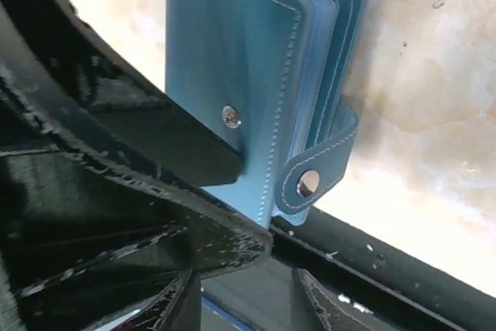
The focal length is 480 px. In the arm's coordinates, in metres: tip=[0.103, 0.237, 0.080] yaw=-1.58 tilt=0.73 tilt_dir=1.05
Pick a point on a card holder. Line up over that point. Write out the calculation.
Card holder: at (262, 17)
Spot straight below the gripper: (354, 190)
Gap right in the image ≈ -0.029 m
Gap up in the image ≈ 0.068 m
Image right, in the arm's axes = (cos(yaw), sin(yaw)) = (cos(-1.58), sin(-1.58)) = (-0.009, -1.000)
Image up, in the arm's axes = (-sin(yaw), cos(yaw)) = (1.000, -0.009)
Move = gap right · image right + gap up · image up = -0.029 · (-0.009, -1.000) + 0.068 · (1.000, -0.009) = (0.068, 0.028) m
New position = tip + move = (0.103, 0.237) + (0.068, 0.028) = (0.171, 0.265) m
Distance to move = √(0.068² + 0.028²) = 0.074 m
Already lined up (within 0.02 m)? 0.074 ≥ 0.02, so no
